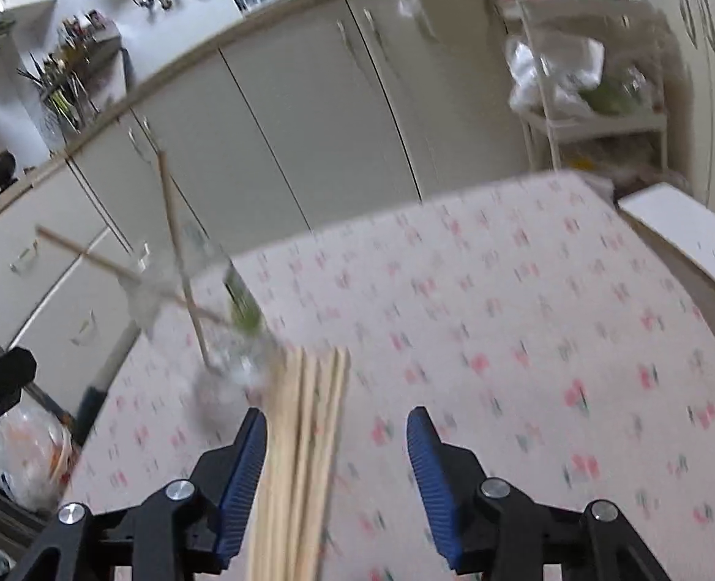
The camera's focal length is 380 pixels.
farther from camera: point (200, 203) or point (122, 416)? -> point (200, 203)
Tell me if point (135, 204) is farther away than point (333, 373). Answer yes or no. -> Yes.
What distance is point (327, 128) from the camera at? (in mm) Just the number. -> 1002
